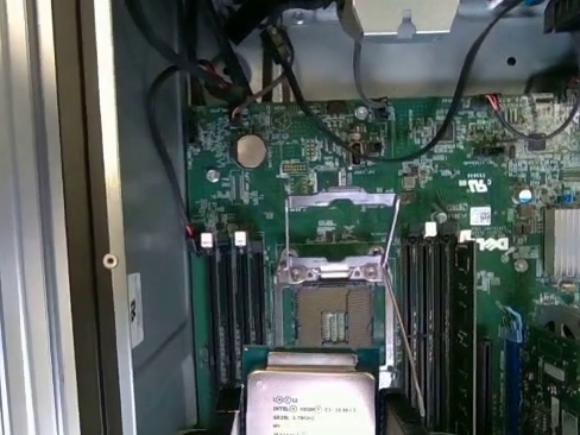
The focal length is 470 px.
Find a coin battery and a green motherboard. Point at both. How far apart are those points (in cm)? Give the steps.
Coin battery: pixel (250, 151), depth ≈ 29.1 cm
Green motherboard: pixel (487, 174), depth ≈ 29.5 cm
Offset across the image ≈ 15.1 cm
Depth offset = 29.5 − 29.1 = 0.4 cm
Distance = √(offset across the image² + depth offset²) = √(15.1² + 0.4²) = 15.1 cm
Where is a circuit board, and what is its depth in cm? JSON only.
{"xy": [239, 208], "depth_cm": 29.9}
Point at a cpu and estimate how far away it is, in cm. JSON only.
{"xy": [311, 432], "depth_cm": 13.8}
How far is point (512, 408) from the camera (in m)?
0.300
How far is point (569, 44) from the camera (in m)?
0.301
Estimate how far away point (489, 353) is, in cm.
29.5
